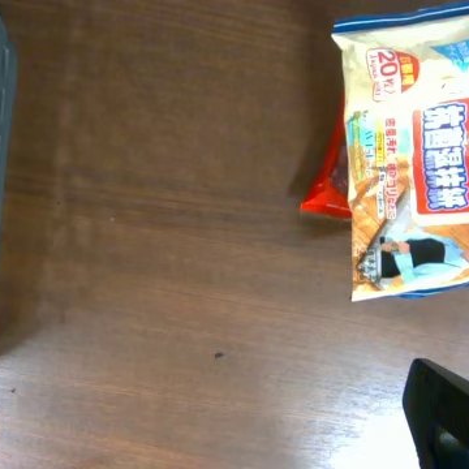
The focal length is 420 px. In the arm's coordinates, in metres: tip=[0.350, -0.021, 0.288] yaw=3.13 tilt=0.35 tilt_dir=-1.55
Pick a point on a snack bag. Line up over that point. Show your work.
Snack bag: pixel (426, 59)
Where the gripper would land: (203, 237)
Gap right in the picture: about 0.156 m
Gap up in the picture: about 0.138 m
Picture right, in the arm's axes = (cos(yaw), sin(yaw)) = (cos(3.13), sin(3.13)) = (-1.000, 0.012)
Picture up, in the arm's axes = (-sin(yaw), cos(yaw)) = (-0.012, -1.000)
Move = gap right * picture right + gap up * picture up = 0.156 * (-1.000, 0.012) + 0.138 * (-0.012, -1.000) = (-0.158, -0.136) m
Goal = tip + move = (0.350, -0.021) + (-0.158, -0.136) = (0.192, -0.157) m
Distance to move = sqrt((-0.158)^2 + (-0.136)^2) = 0.208 m
Lined up to begin with (within 0.02 m)? 0.208 >= 0.02, so no
